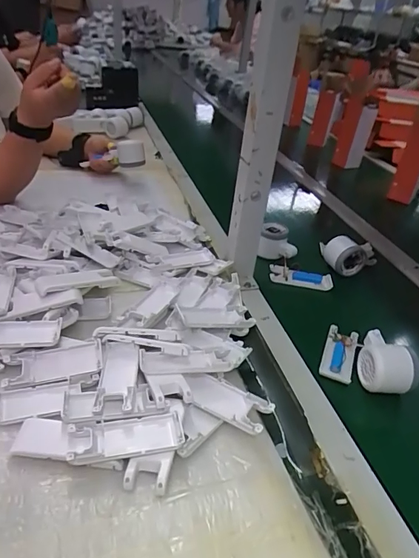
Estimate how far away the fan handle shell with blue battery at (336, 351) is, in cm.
56.6
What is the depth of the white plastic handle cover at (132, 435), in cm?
40.2
